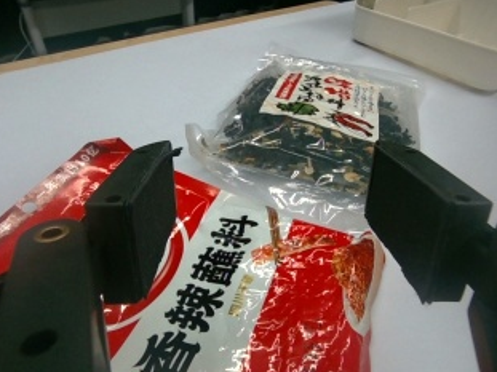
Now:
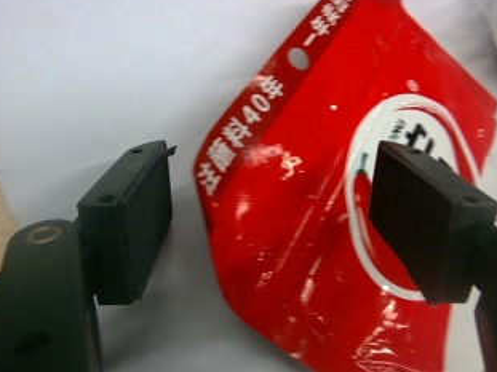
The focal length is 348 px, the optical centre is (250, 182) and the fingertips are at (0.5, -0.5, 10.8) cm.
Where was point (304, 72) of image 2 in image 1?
[31, 213]
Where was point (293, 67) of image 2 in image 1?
[22, 213]
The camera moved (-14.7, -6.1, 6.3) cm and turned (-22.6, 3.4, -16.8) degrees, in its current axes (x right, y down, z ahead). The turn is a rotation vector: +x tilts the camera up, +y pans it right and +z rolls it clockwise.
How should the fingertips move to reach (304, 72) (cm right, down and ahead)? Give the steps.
Match in image 1: (31, 213)
Lens distortion: small
Without the rotation = (31, 213) rotated by (22.6, -3.4, 16.8) degrees = (3, -6)
Disparity in x = 3 − 304 = -301 px
Pixels from centre = 3 − 250 = -247 px
Depth = (focal length × move right − pixels from centre × move ahead) / disparity = (348 × (-14.7) − (-247) × 6.3) / (-301) = (-5115.6 − (-1556.1)) / (-301) = -3559.5 / (-301) = 11.8 cm
Right of the camera = (x − centre x) × depth / focal length = (304 − 250) × 11.8 / 348 = 1.8 cm
Down from the camera = (y − centre y) × depth / focal length = (72 − 182) × 11.8 / 348 = -3.7 cm
From the fingertips = (right, down, depth) − fingertips = (1.8, -3.7, 11.8) − (0.5, -0.5, 10.8) = (1.3, -3.2, 1.0) cm
If I closed now, would that point be between the fingertips? no
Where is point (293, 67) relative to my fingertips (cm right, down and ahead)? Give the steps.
Match in image 1: (22, 213)
Lens distortion: small
Without the rotation = (22, 213) rotated by (22.6, -3.4, 16.8) degrees = (-8, -10)
Disparity in x = -8 − 293 = -301 px
Pixels from centre = -8 − 250 = -258 px
Depth = (focal length × move right − pixels from centre × move ahead) / disparity = (348 × (-14.7) − (-258) × 6.3) / (-301) = (-5115.6 − (-1625.4)) / (-301) = -3490.2 / (-301) = 11.6 cm
Right of the camera = (x − centre x) × depth / focal length = (293 − 250) × 11.6 / 348 = 1.4 cm
Down from the camera = (y − centre y) × depth / focal length = (67 − 182) × 11.6 / 348 = -3.8 cm
From the fingertips = (right, down, depth) − fingertips = (1.4, -3.8, 11.6) − (0.5, -0.5, 10.8) = (0.9, -3.3, 0.8) cm
If I closed now, would that point be between the fingertips? no
